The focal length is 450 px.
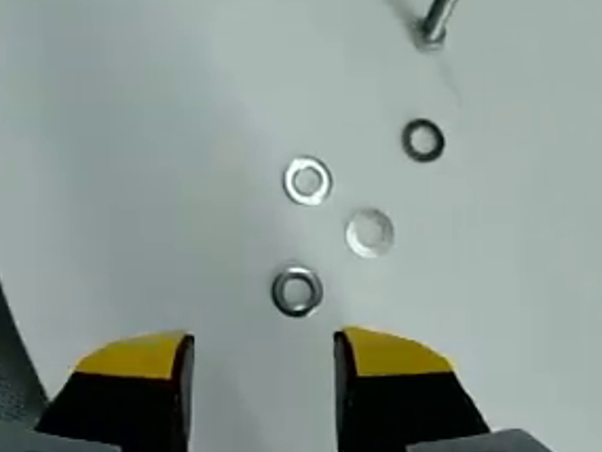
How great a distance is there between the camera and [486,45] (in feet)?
0.631

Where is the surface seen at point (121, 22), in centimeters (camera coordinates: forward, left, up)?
(18.9, 8.7, 9.8)

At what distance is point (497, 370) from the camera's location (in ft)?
0.576

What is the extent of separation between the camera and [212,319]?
0.573ft

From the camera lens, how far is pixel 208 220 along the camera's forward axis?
0.179 m

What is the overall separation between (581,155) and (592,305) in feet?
0.236

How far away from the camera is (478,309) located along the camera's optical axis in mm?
178

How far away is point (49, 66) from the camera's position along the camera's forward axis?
0.609ft

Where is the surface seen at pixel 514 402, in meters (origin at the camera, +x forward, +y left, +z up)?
(0.174, -0.096, -0.083)

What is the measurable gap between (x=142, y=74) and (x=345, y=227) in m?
0.113

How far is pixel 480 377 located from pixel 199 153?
0.155 meters

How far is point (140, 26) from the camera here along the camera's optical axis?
7.44 inches

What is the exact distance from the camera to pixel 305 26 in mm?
191

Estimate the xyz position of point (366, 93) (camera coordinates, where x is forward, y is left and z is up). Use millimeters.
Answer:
(187, -29, 56)

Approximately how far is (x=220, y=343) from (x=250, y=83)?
0.363ft

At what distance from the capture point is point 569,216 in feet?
0.603

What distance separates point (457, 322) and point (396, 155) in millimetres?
75

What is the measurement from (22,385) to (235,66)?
0.623 ft
